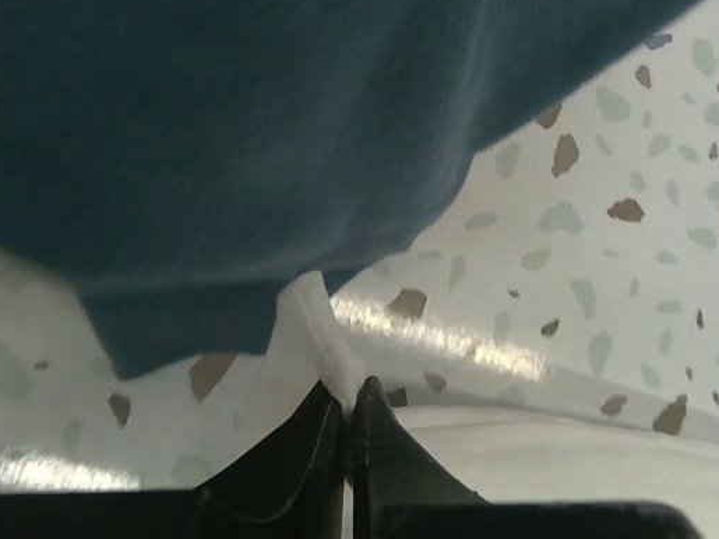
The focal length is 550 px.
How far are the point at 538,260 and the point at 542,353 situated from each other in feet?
0.14

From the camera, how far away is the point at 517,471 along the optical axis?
0.23 meters

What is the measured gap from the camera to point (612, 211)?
24.7 cm

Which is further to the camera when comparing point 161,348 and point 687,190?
point 687,190

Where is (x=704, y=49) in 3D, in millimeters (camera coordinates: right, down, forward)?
(169, -108, 263)

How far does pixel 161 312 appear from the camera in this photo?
196 millimetres

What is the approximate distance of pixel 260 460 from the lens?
0.287 ft

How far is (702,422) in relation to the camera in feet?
0.81

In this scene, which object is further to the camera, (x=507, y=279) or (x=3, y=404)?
(x=507, y=279)

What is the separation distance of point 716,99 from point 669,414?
0.510 feet

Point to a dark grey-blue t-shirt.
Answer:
(233, 112)

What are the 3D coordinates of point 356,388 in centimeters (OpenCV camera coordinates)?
(-0.1, 2.9, 12.9)

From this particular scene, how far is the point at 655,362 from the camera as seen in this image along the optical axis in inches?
9.66

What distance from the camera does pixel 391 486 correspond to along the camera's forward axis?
7.5cm

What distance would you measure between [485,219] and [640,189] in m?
0.08

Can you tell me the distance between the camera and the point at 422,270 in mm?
227

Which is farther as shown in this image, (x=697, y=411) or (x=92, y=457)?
(x=697, y=411)

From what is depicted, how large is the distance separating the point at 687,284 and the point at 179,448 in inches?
9.35
